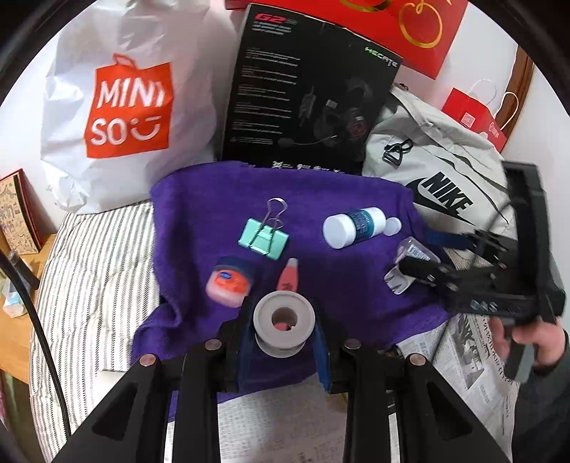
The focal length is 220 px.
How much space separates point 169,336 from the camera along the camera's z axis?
0.378ft

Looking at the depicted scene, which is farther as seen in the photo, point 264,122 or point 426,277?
point 264,122

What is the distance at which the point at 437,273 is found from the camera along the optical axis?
142mm

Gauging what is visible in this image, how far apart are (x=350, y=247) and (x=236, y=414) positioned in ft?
0.668

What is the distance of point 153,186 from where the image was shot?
0.655ft

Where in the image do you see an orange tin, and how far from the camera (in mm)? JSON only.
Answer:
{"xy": [230, 283], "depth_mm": 163}

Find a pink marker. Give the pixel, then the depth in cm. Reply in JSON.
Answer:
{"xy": [289, 276], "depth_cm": 18.9}

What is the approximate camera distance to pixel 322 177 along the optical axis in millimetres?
272

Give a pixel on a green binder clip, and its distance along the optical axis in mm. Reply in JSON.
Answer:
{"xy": [264, 239], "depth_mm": 207}

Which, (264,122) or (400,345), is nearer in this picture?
(400,345)

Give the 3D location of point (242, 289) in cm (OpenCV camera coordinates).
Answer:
(-3.0, 3.2, 16.5)

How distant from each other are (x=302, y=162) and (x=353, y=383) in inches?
11.62

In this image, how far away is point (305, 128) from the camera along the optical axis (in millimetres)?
258

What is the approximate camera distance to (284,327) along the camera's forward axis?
0.107 meters

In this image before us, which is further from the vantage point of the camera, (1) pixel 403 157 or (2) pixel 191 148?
(1) pixel 403 157

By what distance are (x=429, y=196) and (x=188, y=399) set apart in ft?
1.253

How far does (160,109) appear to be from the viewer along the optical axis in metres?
0.130

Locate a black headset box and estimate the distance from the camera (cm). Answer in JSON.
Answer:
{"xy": [306, 93], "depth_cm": 21.6}

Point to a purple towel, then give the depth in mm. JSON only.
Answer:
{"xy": [321, 199], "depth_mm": 280}

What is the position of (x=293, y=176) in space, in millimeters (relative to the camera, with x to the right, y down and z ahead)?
(15, -87, 259)

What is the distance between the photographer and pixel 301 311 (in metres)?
0.099

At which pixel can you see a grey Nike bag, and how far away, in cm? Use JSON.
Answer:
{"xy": [438, 178], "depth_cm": 27.0}

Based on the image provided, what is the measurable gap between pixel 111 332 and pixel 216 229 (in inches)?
5.63
